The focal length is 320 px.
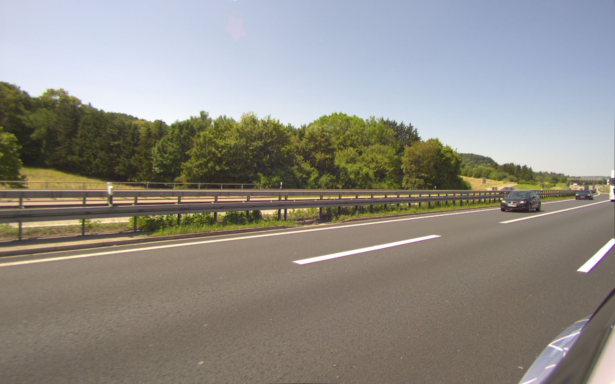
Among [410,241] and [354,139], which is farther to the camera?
[354,139]

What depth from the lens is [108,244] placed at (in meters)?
8.51

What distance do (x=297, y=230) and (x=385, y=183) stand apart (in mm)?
38061

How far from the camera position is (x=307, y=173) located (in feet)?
127

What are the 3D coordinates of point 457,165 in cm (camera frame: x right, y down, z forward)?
(3107, -444, 6423)

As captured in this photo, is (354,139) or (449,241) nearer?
(449,241)

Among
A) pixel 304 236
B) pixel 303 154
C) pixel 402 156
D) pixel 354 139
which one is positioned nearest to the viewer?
pixel 304 236

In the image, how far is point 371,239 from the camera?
363 inches

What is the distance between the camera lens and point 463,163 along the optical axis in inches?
2489

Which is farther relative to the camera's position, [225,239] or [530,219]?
[530,219]

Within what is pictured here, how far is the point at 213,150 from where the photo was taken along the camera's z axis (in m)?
32.7

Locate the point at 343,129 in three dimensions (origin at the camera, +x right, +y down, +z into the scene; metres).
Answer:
(9.69, -13.72, 76.39)

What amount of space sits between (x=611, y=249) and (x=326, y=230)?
25.0ft

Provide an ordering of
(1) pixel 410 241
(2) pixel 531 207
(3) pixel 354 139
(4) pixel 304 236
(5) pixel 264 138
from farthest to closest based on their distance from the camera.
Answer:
1. (3) pixel 354 139
2. (5) pixel 264 138
3. (2) pixel 531 207
4. (4) pixel 304 236
5. (1) pixel 410 241

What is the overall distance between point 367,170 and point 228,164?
19.8 m

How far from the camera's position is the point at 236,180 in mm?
34681

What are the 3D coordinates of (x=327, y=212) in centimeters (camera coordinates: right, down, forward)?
(116, 113, 1542)

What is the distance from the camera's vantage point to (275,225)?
39.8 ft

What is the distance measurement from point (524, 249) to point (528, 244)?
91cm

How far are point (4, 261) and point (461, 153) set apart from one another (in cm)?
7004

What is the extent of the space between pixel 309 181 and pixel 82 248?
99.7 ft

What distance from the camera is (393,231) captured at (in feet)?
36.4

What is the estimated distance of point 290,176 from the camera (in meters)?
35.8
